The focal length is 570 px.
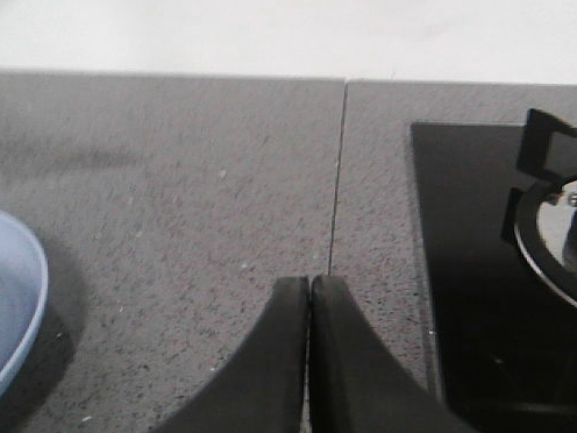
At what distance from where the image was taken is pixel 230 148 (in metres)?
0.475

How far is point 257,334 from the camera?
0.094 m

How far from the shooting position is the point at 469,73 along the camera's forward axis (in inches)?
22.03

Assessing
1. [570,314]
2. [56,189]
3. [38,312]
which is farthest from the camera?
[56,189]

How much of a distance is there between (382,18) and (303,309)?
0.495 meters

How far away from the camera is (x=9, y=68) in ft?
2.125

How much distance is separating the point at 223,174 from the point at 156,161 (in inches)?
2.29

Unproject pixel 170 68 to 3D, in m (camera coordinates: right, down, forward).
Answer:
(-0.126, -0.159, 0.616)

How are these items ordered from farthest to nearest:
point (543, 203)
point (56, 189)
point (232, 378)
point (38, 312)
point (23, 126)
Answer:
1. point (23, 126)
2. point (56, 189)
3. point (543, 203)
4. point (38, 312)
5. point (232, 378)

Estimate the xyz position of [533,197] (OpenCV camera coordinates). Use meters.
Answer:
(0.169, -0.013, 0.395)

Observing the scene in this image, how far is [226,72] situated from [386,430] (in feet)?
1.879

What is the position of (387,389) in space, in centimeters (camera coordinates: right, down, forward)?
(1.3, 2.3, 7.8)

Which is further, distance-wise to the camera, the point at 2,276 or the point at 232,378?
the point at 2,276

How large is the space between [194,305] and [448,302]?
0.140 m

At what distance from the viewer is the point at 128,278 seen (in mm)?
347

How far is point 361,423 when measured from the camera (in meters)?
0.070

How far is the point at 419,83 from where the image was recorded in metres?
0.574

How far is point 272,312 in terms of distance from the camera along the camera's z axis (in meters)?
0.101

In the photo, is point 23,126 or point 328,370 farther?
point 23,126

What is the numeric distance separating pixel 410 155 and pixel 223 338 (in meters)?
0.230

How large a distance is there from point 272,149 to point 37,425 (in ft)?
0.879

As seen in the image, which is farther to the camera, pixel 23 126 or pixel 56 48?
pixel 56 48

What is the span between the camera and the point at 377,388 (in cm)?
7.9
